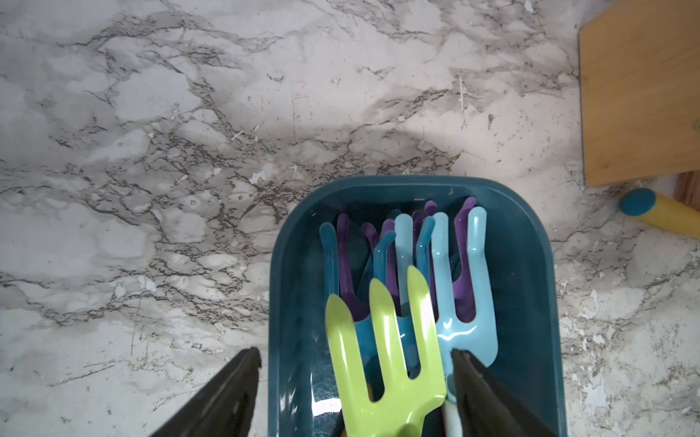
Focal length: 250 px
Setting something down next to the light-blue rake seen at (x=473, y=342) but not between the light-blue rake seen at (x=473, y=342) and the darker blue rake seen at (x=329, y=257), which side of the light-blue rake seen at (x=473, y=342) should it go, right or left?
right
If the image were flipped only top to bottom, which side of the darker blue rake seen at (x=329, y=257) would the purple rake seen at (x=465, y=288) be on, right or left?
right
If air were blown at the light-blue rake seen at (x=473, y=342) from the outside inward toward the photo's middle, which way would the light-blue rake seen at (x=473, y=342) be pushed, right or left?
left
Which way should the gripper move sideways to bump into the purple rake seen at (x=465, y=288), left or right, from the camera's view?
right
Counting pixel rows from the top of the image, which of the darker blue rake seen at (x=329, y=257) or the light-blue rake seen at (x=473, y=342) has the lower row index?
the darker blue rake
